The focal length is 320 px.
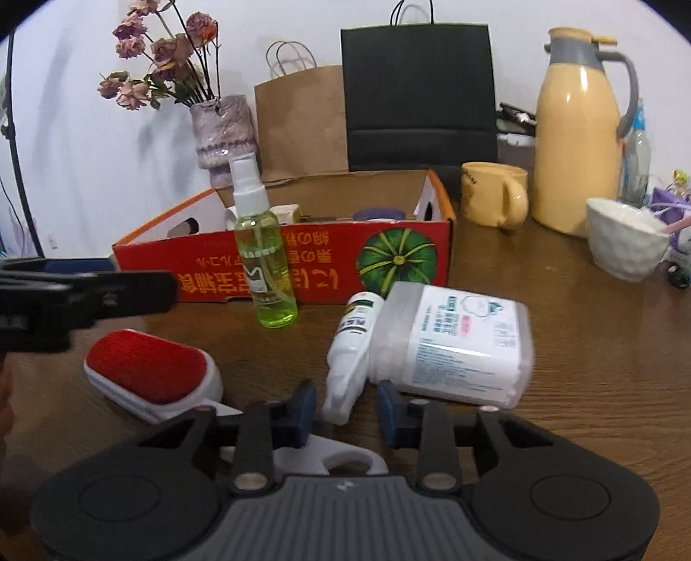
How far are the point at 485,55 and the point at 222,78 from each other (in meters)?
0.567

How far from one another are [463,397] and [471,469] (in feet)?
0.133

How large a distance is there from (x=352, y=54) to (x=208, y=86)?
294 millimetres

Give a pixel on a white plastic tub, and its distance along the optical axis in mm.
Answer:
(453,341), 150 mm

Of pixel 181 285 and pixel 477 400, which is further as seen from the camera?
pixel 181 285

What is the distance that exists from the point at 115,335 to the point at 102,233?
110.1 cm

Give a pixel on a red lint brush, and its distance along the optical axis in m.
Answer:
[151,371], 0.168 m

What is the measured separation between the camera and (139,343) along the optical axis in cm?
19.2

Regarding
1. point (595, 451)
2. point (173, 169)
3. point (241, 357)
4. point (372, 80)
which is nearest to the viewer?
point (595, 451)

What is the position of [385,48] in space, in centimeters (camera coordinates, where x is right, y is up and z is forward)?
(6.2, 43.1, 39.4)

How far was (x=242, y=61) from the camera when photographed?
0.529m

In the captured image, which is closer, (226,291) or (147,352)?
(147,352)

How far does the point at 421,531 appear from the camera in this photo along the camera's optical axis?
0.140 ft

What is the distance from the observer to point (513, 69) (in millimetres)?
421

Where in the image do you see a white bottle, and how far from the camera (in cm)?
[352, 345], 16.8 cm

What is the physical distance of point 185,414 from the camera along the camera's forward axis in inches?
3.22

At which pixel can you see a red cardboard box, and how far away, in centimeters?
(328, 259), 23.7 centimeters

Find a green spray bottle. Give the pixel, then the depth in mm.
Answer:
(263,246), 203 mm

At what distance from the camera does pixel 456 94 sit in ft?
1.331

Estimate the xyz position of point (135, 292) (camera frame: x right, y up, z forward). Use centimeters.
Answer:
(-8.9, 0.8, 11.5)

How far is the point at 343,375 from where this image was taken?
0.511 feet

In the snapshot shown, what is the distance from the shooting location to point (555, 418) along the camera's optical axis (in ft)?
0.481
